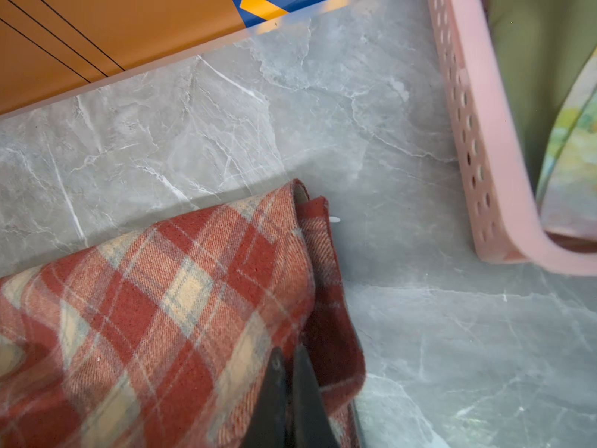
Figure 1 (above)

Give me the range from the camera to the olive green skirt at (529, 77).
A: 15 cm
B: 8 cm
A
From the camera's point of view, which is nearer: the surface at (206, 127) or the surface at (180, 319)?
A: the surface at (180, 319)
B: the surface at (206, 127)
A
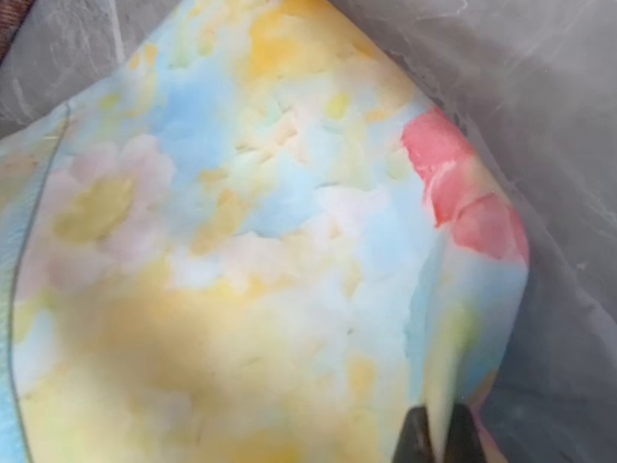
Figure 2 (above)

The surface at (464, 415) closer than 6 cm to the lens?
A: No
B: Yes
A
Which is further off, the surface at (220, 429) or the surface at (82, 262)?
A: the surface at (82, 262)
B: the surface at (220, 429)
A
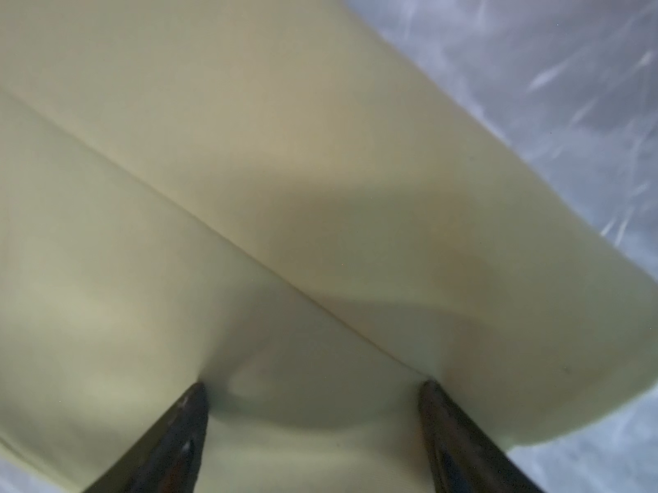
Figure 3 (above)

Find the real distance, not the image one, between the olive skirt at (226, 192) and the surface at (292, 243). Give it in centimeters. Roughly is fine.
3 cm
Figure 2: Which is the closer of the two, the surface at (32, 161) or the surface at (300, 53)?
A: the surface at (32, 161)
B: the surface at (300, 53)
B
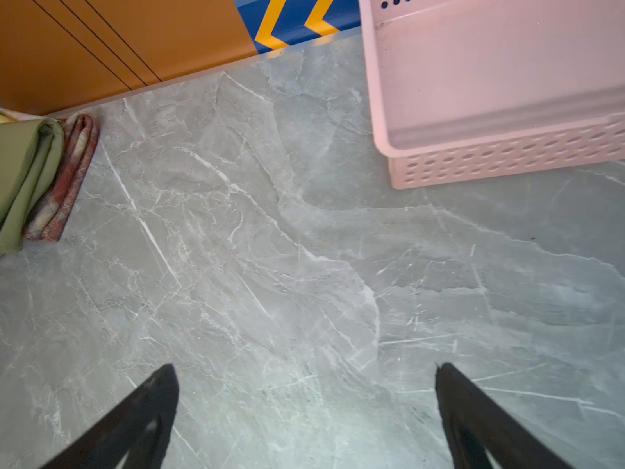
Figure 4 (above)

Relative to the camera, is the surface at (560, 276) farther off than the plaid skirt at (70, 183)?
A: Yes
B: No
B
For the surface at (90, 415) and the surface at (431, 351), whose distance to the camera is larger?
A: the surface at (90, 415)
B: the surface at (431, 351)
A
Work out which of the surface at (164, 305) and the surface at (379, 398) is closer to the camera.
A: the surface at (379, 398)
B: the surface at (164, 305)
A
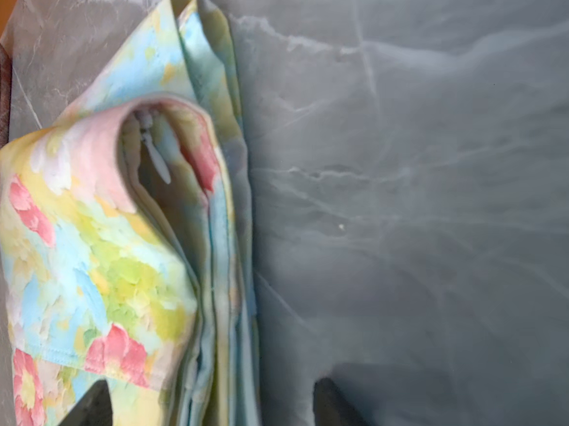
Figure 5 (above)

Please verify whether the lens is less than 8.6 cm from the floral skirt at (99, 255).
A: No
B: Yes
A
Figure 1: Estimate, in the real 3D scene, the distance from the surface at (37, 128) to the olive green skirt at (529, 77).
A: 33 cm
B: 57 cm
B
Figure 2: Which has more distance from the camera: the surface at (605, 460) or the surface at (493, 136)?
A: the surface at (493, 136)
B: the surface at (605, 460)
A
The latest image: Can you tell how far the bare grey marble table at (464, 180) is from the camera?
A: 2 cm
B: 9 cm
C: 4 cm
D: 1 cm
B
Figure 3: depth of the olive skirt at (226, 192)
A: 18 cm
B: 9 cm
B
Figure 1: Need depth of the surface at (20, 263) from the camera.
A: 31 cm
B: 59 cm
A
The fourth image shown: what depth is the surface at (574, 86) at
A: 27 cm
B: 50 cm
A
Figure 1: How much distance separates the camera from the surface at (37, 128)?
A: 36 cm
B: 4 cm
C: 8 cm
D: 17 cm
A
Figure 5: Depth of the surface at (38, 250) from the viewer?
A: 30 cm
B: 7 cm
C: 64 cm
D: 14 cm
D
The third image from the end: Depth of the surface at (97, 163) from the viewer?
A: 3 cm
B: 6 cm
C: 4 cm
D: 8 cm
D
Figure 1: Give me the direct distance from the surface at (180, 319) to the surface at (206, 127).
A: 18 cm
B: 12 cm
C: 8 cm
A
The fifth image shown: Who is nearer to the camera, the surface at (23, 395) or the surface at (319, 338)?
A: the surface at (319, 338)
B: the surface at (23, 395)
A
